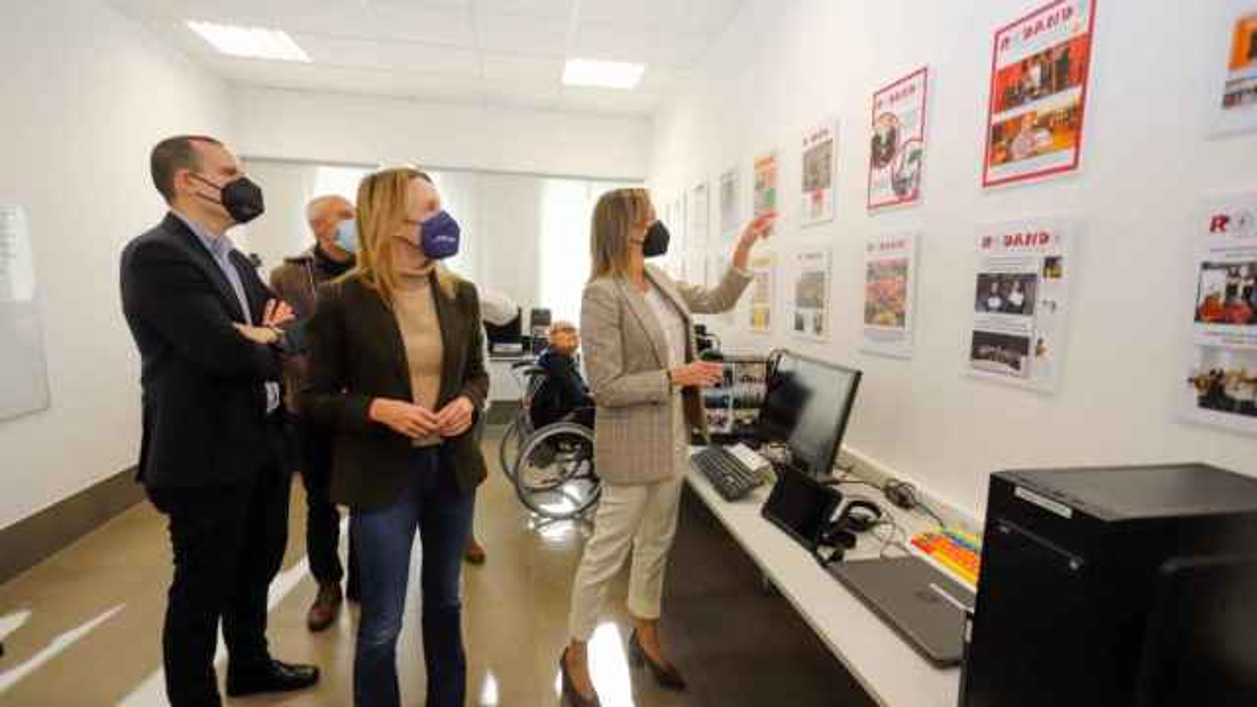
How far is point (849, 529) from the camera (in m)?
1.561
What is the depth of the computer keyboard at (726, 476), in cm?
193.7
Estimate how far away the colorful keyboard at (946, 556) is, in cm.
142.4
